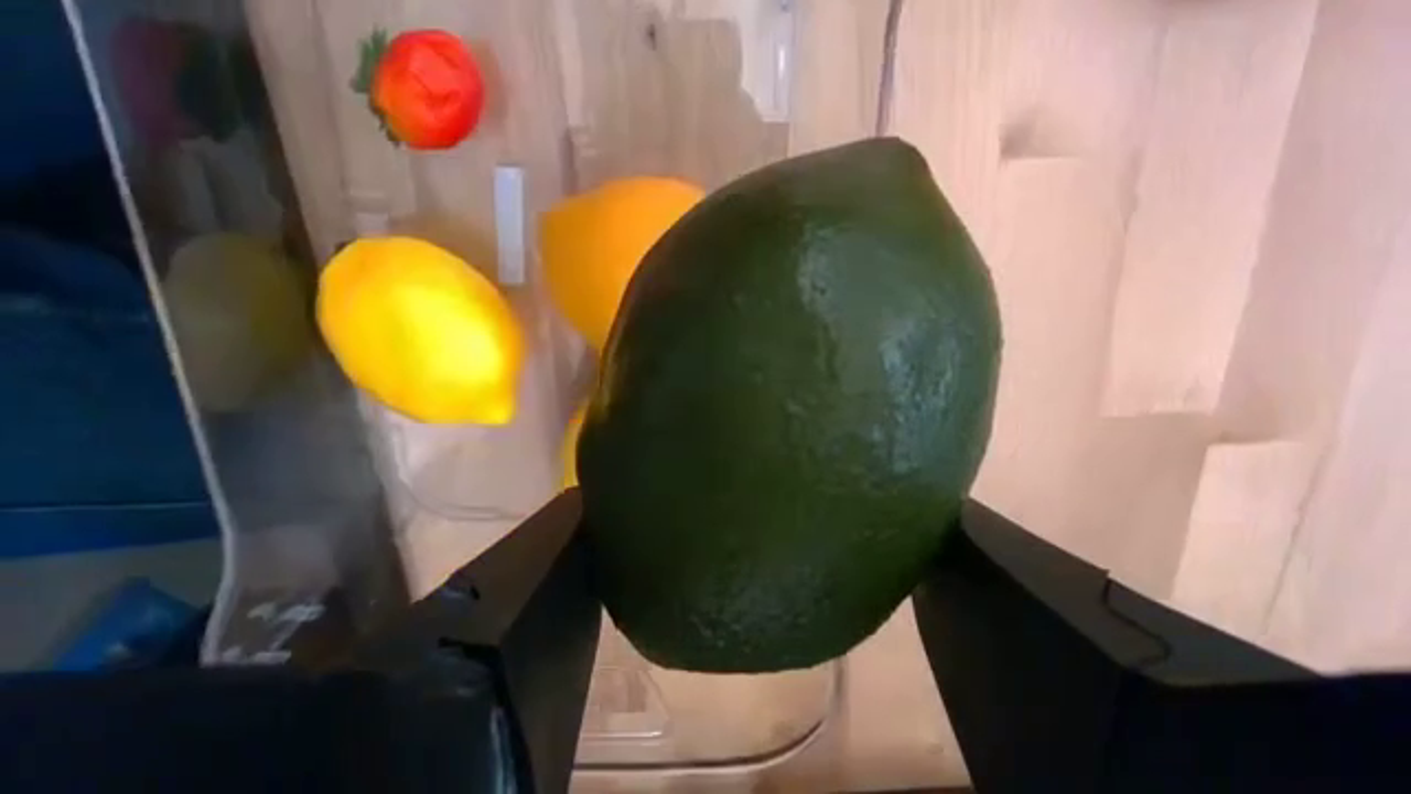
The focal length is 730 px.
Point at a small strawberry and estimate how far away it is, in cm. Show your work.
Pixel: (424, 82)
Edges: (371, 89), (486, 89)
Size in pixels = 486 - 371 = 115 px
True size ≈ 3.0 cm
Distance = focal length · true size / size in pixels = 730 · 3.0 / 115 = 19.0 cm
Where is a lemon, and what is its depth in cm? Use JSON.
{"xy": [419, 331], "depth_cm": 20.7}
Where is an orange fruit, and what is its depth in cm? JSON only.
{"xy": [607, 239], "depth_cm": 20.5}
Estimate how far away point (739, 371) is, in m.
0.078
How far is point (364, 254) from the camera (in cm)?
20.8
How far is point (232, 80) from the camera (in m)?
0.218
